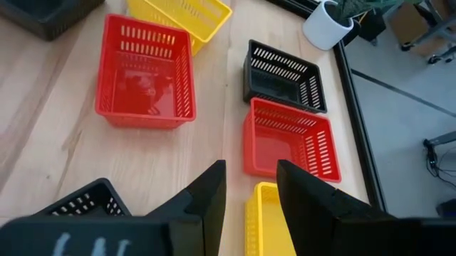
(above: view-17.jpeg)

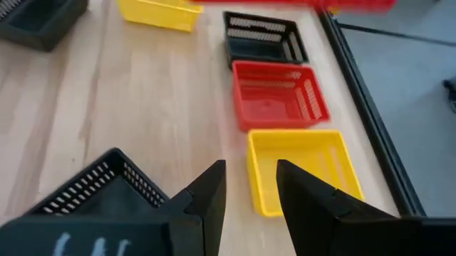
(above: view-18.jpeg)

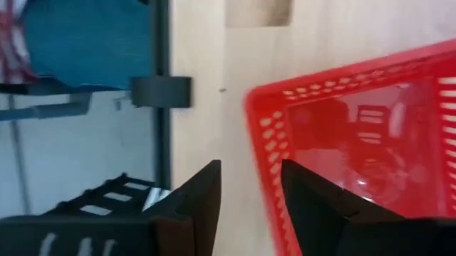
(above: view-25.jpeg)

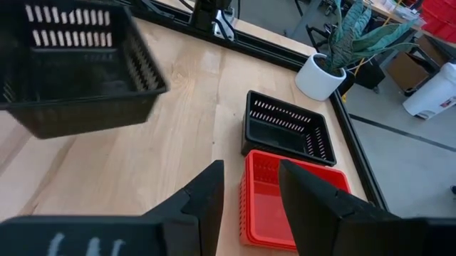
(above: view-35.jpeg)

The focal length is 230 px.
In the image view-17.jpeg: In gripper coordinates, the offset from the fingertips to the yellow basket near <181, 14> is 4.0 inches to the left, 4.2 inches up and 15.3 inches forward.
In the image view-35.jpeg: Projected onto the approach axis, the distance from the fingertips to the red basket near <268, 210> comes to 6.7 inches.
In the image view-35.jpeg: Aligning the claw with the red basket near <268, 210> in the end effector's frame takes 1.8 inches to the right and 6.5 inches down.
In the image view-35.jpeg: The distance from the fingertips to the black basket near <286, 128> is 13.9 inches.
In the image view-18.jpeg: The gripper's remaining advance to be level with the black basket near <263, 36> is 16.4 inches.
